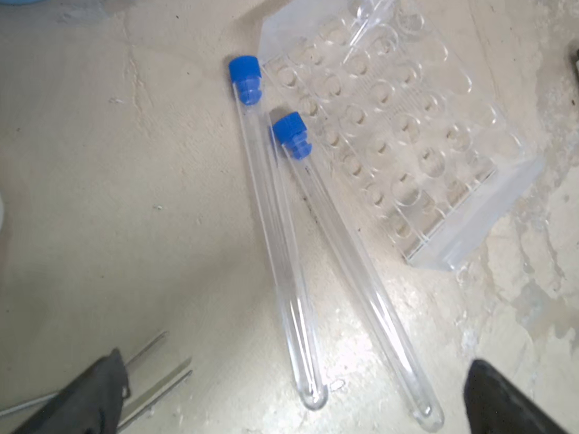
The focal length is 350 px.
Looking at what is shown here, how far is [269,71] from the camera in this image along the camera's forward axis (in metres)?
0.183

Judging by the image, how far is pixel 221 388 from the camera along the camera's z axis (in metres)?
0.171

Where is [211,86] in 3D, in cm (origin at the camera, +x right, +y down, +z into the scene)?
(-4.1, -6.4, 17.8)

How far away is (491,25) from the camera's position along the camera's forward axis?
8.35 inches

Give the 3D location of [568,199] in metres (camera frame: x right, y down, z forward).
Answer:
(0.172, -0.011, 0.213)

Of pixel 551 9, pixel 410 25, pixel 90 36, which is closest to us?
pixel 90 36

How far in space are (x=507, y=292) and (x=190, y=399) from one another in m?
0.175

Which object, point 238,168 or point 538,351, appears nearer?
point 238,168

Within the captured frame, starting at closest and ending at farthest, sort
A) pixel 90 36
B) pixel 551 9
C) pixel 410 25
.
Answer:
pixel 90 36, pixel 410 25, pixel 551 9

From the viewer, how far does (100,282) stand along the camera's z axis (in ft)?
0.537

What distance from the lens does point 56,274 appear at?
161 mm

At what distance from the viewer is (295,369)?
0.177 metres

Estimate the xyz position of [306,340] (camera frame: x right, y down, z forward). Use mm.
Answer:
(8, 56, 179)

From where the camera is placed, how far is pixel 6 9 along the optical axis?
16.3 centimetres

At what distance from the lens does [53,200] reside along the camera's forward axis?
0.162 m

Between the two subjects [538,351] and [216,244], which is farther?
[538,351]

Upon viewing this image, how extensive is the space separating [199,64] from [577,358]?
26.0 centimetres

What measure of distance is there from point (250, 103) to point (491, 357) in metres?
0.181

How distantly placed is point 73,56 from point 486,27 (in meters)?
0.239

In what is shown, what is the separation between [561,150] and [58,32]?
291 mm

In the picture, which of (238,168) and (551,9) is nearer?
(238,168)

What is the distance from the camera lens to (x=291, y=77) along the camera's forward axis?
185 mm

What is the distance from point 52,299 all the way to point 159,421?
69 mm
